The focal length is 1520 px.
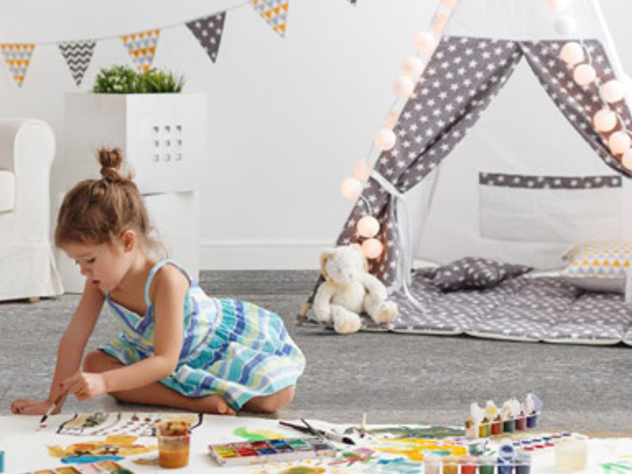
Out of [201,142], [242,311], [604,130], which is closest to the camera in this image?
[242,311]

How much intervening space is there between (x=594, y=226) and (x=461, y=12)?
0.94m

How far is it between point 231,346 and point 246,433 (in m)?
0.26

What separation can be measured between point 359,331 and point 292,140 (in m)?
1.40

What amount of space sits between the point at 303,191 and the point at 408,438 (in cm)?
266

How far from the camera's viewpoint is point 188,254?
4856mm

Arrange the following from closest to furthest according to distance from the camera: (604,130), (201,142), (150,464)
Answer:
(150,464), (604,130), (201,142)

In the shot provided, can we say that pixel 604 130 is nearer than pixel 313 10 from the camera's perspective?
Yes

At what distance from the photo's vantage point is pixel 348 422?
9.49 ft

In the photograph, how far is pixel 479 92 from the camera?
426 cm

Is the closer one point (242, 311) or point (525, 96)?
point (242, 311)

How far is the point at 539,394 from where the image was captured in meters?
3.21

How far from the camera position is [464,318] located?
4.11 m

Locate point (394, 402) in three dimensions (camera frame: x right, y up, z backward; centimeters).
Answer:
(16, -34, -311)

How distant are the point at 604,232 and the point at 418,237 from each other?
59cm

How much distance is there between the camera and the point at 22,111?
17.0ft

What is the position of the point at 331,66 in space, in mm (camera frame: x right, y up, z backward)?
(54, 587, -5245)

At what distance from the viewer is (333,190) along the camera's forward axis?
5.31m

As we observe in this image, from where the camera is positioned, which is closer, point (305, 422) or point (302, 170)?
point (305, 422)

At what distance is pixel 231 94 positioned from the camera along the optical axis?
17.2ft

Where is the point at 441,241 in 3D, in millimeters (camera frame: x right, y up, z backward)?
(412, -14, -4954)

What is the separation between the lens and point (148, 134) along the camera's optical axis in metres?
4.70

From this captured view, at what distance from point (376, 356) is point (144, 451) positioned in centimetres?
116
